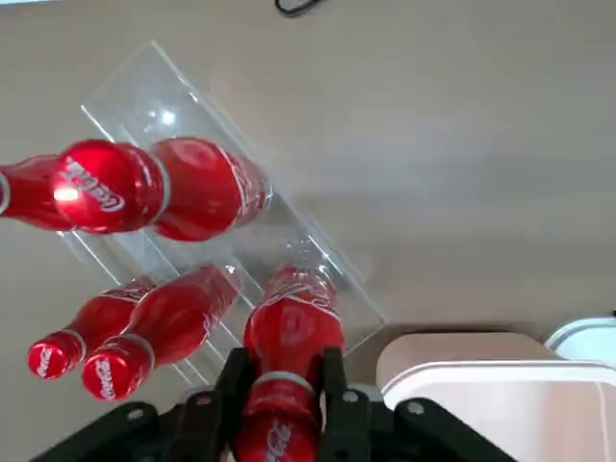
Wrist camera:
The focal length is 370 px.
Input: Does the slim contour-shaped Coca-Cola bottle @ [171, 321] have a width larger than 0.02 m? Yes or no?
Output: Yes
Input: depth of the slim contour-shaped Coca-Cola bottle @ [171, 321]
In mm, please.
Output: 226 mm
